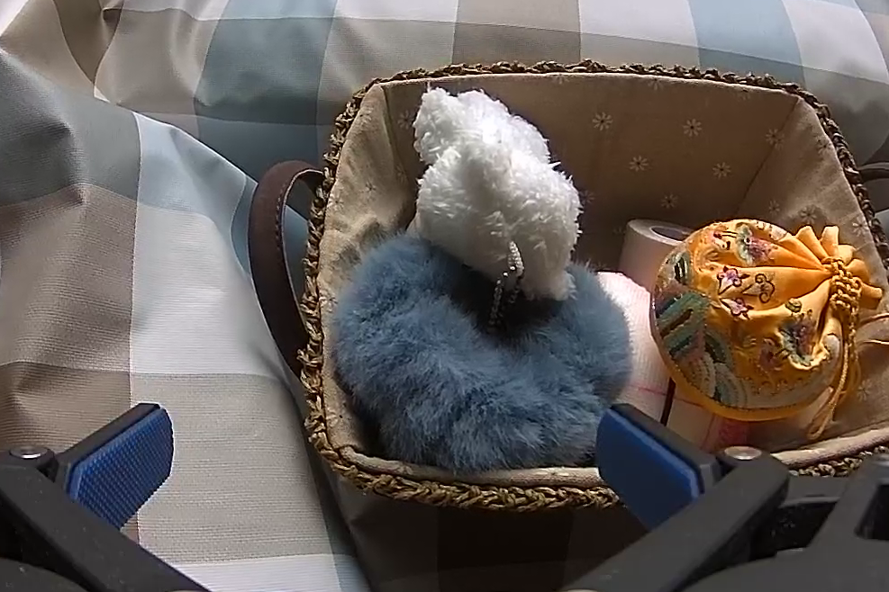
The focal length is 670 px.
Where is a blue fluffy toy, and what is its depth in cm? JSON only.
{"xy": [453, 392], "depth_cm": 19.6}
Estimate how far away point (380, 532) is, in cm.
22.0
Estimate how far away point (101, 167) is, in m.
0.22
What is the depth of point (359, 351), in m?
0.21
